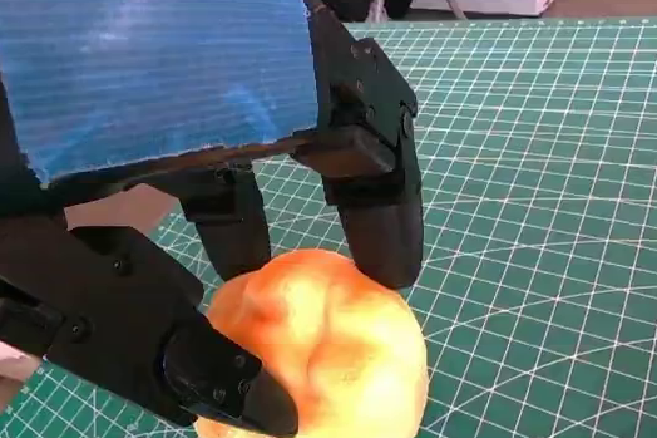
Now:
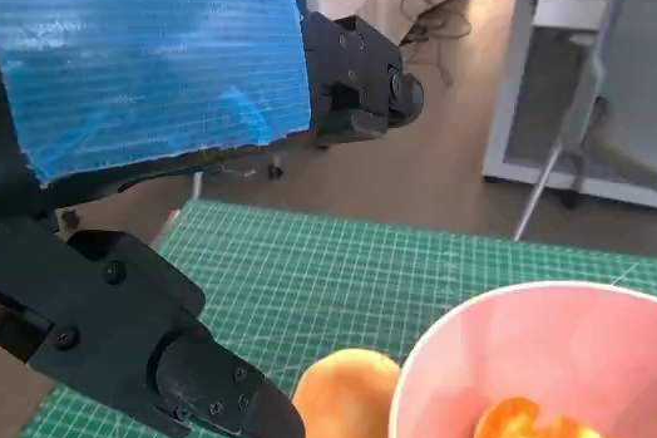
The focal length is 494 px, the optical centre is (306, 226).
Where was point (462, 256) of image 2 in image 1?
out of view
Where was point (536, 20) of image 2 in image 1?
out of view
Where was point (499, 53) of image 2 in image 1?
out of view
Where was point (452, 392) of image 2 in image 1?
out of view
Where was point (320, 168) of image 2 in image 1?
hidden
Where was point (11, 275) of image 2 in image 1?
on the gripper
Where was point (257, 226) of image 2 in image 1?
[423, 46]
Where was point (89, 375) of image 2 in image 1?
on the gripper
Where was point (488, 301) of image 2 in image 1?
out of view
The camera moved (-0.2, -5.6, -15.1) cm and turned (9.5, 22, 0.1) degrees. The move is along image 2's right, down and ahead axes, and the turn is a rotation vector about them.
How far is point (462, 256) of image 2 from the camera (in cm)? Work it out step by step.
Match in image 1: out of view, so can't triangulate
Estimated depth ≈ 41.4 cm
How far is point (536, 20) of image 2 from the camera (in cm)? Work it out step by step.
Match in image 1: out of view, so can't triangulate
Estimated depth ≈ 95.7 cm
